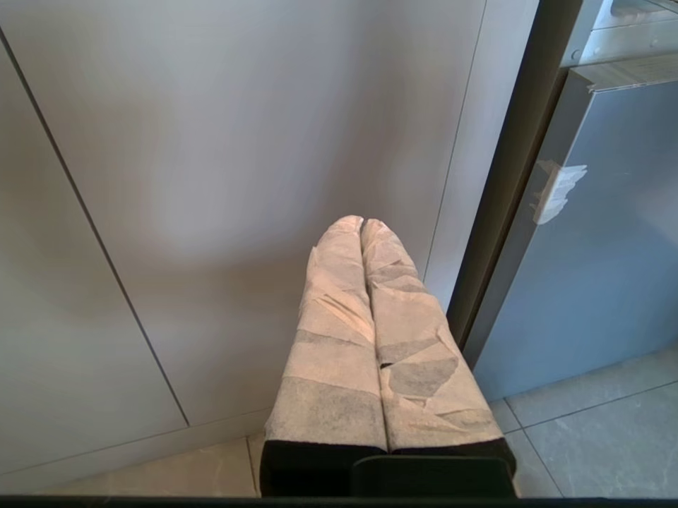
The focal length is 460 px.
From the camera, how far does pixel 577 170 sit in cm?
59.9

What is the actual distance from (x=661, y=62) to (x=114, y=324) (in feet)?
2.591

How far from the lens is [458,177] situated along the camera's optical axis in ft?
2.182

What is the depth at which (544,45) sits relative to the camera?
571 millimetres

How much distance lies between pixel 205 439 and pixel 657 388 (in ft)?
3.523

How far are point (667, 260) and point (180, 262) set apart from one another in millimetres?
828

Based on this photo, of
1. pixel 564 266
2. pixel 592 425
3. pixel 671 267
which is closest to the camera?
pixel 564 266

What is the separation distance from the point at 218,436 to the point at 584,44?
95.3 centimetres

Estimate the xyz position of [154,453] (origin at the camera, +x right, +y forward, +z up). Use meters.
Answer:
(-0.398, 0.969, -0.425)

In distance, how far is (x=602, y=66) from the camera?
560 millimetres

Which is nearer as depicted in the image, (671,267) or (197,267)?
(197,267)

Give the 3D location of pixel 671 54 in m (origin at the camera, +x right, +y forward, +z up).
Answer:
(0.404, 0.590, 0.244)

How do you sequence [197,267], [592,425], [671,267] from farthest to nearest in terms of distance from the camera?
1. [592,425]
2. [671,267]
3. [197,267]

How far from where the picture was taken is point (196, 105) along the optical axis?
18.64 inches

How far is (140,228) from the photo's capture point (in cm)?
56.0

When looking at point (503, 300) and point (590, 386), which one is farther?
point (590, 386)

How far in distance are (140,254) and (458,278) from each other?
575mm

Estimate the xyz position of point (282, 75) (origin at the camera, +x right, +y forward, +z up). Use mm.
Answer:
(-61, 481, 185)

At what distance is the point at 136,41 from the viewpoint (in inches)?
16.26

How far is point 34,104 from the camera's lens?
0.426 metres

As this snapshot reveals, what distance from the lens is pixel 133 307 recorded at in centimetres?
65.0

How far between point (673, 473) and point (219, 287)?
1.035m

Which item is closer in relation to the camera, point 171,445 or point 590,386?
point 171,445
